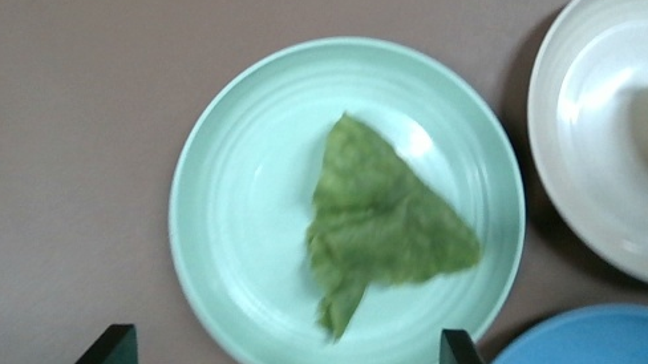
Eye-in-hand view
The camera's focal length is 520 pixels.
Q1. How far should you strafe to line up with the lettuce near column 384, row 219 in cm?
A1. right: 4.6 centimetres

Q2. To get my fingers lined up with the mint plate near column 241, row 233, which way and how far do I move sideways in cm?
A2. left: 3.7 centimetres

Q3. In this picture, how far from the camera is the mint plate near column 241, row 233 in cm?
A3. 29.9 centimetres

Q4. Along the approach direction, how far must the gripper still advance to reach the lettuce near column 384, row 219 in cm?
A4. 12.9 centimetres

